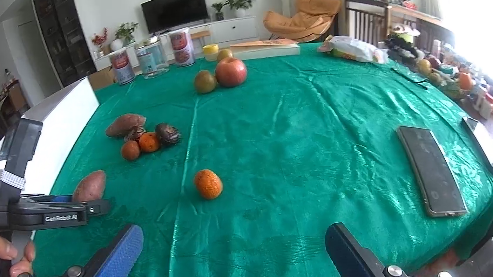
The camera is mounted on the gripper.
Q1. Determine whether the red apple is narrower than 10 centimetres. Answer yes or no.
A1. Yes

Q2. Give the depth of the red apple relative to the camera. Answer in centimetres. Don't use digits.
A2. Forty-one centimetres

